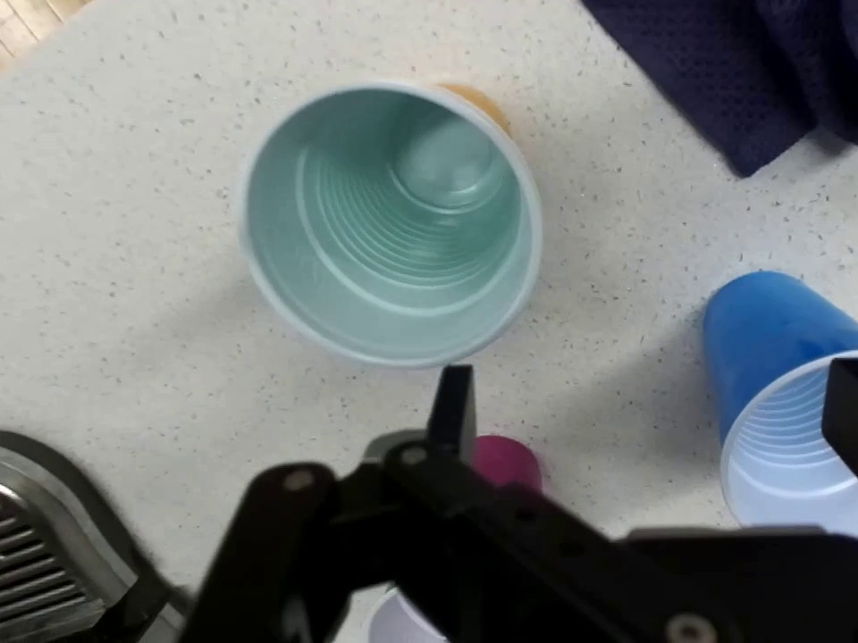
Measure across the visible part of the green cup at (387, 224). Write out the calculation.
Actual size ≈ 9.0 cm
Edge pixels: (243, 224), (541, 224)
Size in pixels = 541 − 243 = 298 px
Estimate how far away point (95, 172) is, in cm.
32.0
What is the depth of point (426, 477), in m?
0.109
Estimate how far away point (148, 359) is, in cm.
36.6
